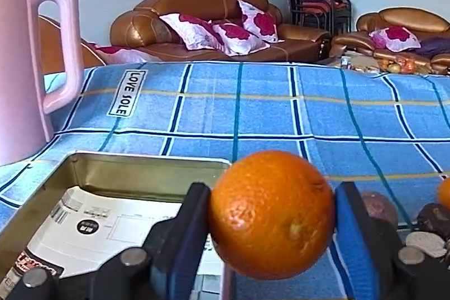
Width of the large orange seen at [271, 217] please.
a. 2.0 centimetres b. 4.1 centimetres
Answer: b
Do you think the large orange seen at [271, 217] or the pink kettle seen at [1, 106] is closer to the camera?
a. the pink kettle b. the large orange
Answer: b
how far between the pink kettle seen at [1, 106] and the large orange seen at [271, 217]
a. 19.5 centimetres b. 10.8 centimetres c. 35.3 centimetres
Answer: c
